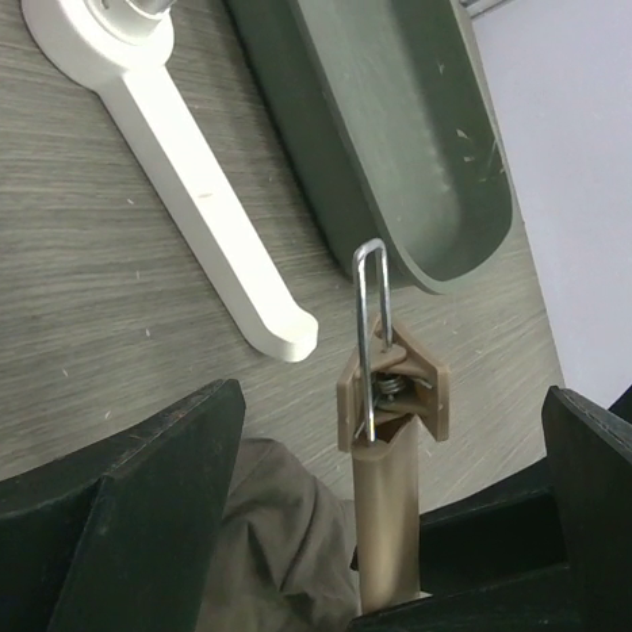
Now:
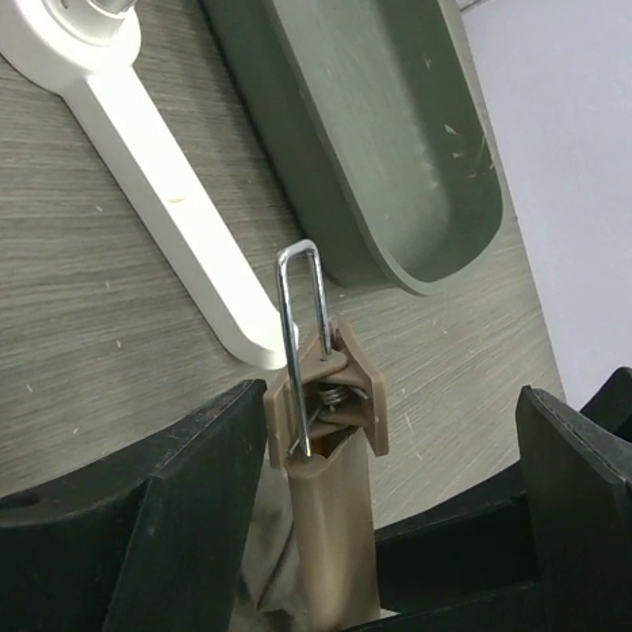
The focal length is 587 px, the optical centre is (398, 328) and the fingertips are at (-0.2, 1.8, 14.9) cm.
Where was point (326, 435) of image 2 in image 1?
[385, 422]
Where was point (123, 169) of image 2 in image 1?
[154, 164]
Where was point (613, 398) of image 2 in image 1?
out of view
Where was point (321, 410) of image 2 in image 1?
[380, 399]
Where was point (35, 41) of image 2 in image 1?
[76, 39]
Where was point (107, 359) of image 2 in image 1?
[137, 347]
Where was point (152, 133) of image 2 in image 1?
[182, 129]
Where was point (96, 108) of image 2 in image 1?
[131, 105]
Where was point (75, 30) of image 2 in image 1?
[114, 29]
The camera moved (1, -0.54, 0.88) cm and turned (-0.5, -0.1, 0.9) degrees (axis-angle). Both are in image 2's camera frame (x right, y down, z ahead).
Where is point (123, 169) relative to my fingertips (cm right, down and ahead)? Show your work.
Match in image 1: (154, 164)
Lens distortion: small
Corrected for the turn = (154, 164) rotated by (0.5, 0.1, -0.9) degrees = (152, 162)
Disparity in x = 152 - 123 = 29 px
Pixels from centre = 152 - 398 = -246 px
Depth = (focal length * move right - pixels from centre * move ahead) / disparity = (587 * 1 - (-246) * 0.88) / 29 = (587 - (-216.48)) / 29 = 803.48 / 29 = 27.7 cm
Right of the camera ~ -13.1 cm
Down from the camera ~ -7.6 cm
Offset = (right, down, depth) - fingertips = (-13.1, -7.6, 27.7) - (-0.2, 1.8, 14.9) = (-12.9, -9.4, 12.8) cm
Would closing now pinch that exact spot? no
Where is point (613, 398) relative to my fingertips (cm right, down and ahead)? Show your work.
Match in image 1: out of view, so can't triangulate
Depth ~ 17.9 cm
Right of the camera = (x - centre x) * depth / focal length = (613 - 398) * 17.9 / 587 = 6.6 cm
Down from the camera = (y - centre y) * depth / focal length = (398 - 328) * 17.9 / 587 = 2.1 cm
Offset = (right, down, depth) - fingertips = (6.6, 2.1, 17.9) - (-0.2, 1.8, 14.9) = (6.8, 0.3, 3.0) cm
Would closing now pinch that exact spot? no
